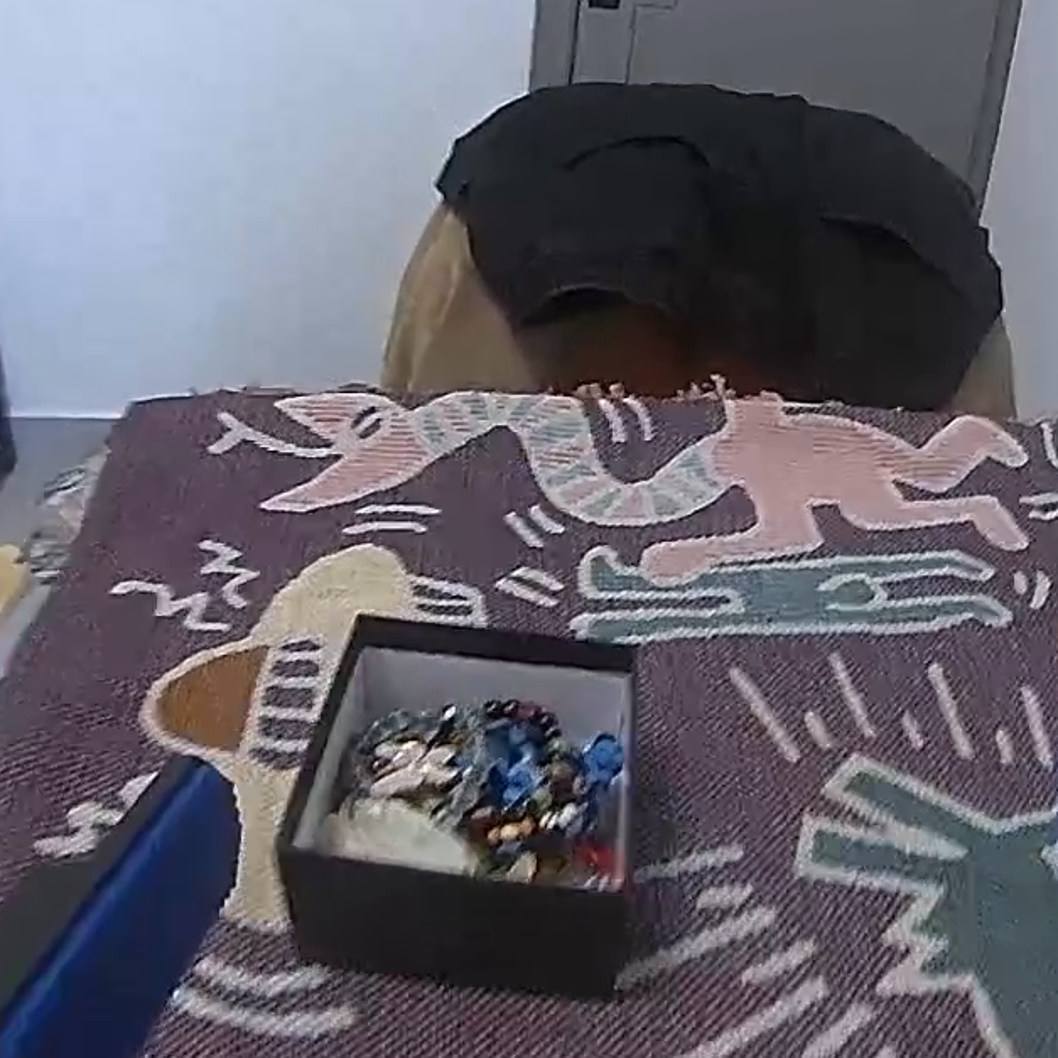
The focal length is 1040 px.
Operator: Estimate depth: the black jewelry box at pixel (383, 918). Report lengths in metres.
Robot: around 0.280 m
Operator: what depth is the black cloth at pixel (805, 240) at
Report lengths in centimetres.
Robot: around 83.3 cm
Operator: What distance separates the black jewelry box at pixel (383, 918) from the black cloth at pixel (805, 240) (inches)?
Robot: around 26.3 in
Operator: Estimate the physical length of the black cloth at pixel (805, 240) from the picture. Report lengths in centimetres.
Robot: around 48.0 cm
